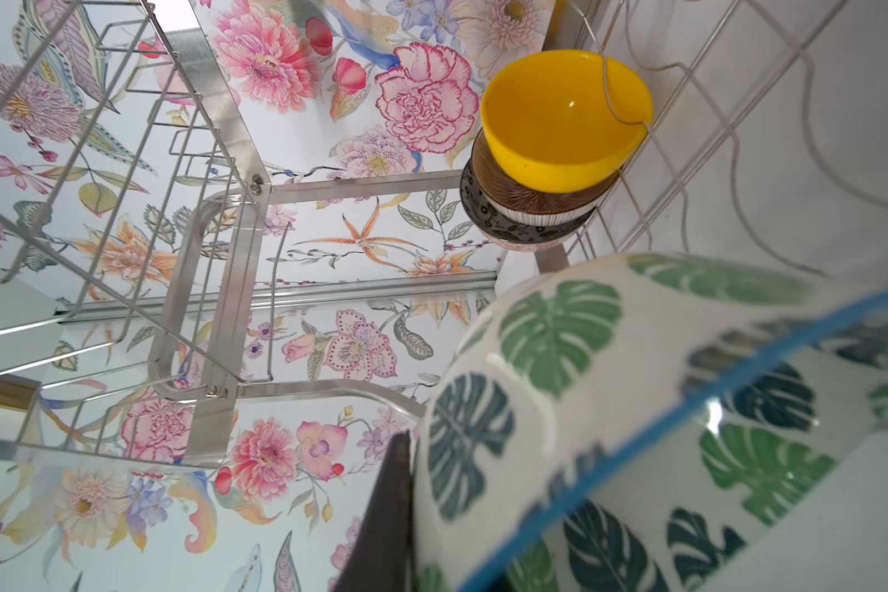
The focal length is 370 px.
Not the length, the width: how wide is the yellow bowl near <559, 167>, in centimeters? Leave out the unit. 11.3
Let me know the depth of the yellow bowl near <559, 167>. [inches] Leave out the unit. 9.2
